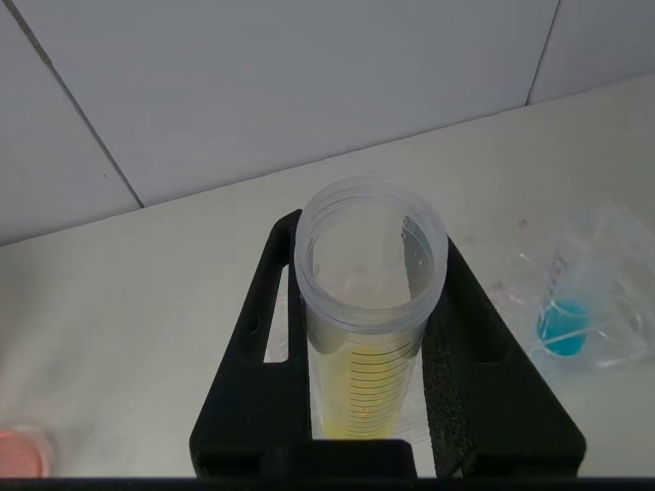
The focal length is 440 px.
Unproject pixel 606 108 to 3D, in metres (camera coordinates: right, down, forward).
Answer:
(0.281, -0.138, 0.443)

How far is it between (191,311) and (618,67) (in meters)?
0.48

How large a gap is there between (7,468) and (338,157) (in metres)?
0.36

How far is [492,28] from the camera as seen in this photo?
37.4cm

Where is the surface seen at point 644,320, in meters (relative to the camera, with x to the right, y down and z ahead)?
(0.227, 0.054, 0.317)

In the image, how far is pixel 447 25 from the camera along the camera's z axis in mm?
360

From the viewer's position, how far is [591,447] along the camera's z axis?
274mm

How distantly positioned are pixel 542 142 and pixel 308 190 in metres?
0.23

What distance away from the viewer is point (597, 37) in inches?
16.21

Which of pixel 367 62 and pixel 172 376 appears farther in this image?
pixel 367 62

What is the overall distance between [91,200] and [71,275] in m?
0.07

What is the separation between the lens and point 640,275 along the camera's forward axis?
338mm

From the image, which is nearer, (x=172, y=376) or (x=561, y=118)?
(x=172, y=376)

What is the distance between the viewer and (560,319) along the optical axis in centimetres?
26.8

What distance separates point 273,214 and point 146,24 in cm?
17.9

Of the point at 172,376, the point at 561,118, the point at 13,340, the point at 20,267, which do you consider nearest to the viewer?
the point at 172,376

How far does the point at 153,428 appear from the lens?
11.90 inches

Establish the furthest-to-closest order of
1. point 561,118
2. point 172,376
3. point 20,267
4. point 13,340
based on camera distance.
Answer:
point 561,118 → point 20,267 → point 13,340 → point 172,376

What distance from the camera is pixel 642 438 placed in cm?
27.4

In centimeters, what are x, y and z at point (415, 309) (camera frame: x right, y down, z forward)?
(1.8, 1.3, 9.2)

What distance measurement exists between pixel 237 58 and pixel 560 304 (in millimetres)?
285

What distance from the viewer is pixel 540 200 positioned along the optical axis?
1.263 ft
